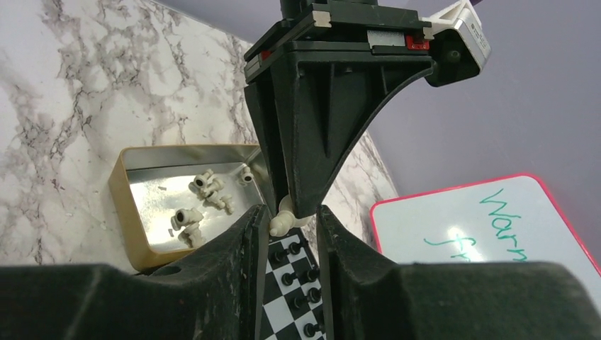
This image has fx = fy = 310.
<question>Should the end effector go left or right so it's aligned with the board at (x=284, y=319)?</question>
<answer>left</answer>
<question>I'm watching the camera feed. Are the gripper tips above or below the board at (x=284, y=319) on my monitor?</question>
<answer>above</answer>
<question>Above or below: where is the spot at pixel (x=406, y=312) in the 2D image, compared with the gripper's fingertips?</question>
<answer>below</answer>
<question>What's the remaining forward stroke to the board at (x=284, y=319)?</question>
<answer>~0.6 inches</answer>
